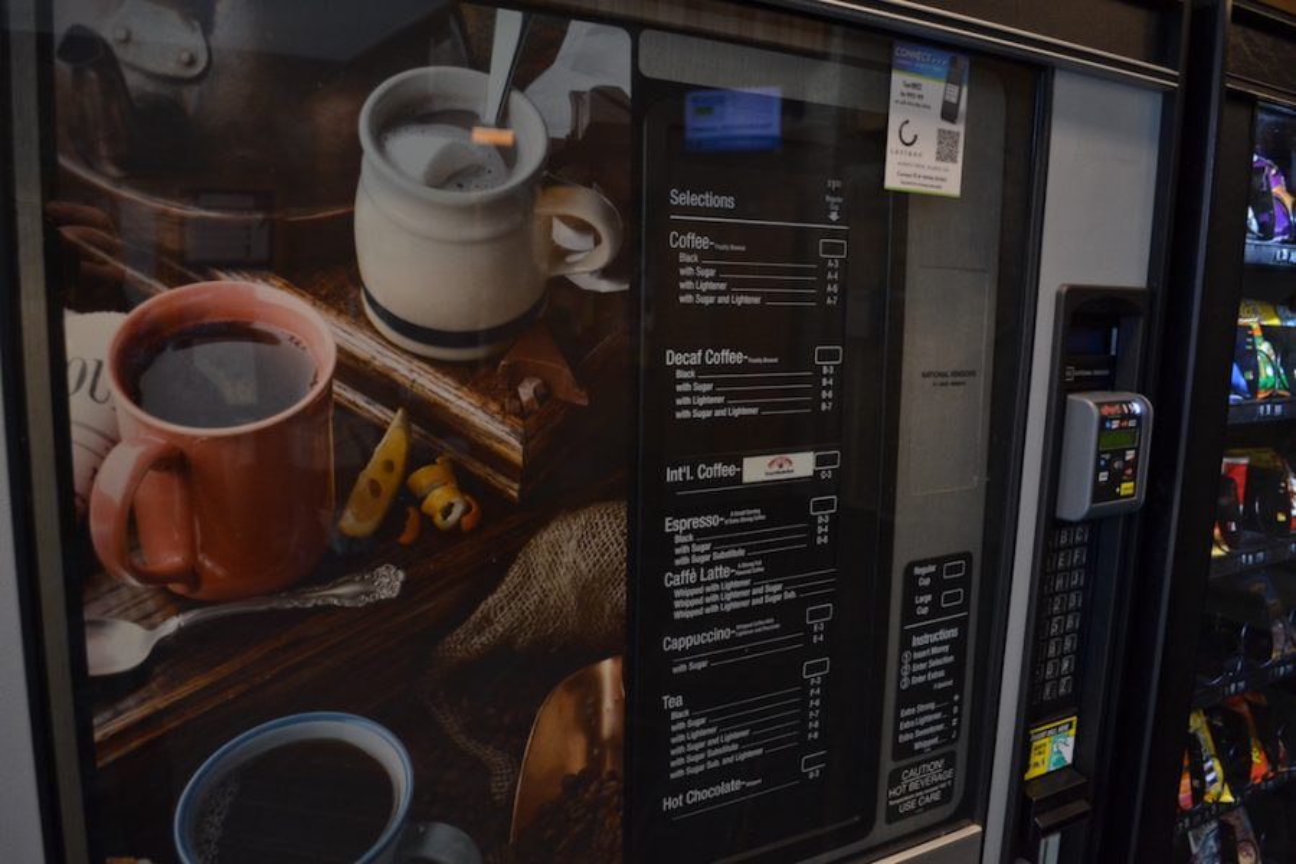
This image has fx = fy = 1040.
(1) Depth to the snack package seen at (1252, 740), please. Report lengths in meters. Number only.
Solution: 1.304
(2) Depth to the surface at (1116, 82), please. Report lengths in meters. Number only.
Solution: 0.930
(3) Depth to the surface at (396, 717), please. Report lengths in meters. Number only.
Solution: 0.740
